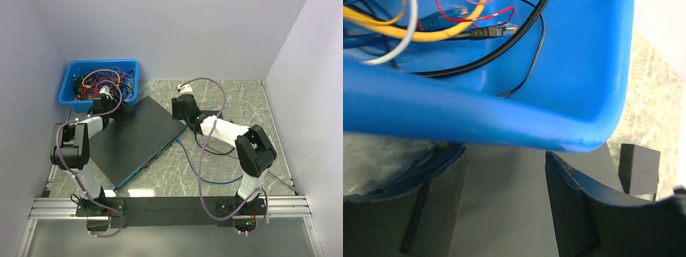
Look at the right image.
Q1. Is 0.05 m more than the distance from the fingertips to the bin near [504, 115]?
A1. no

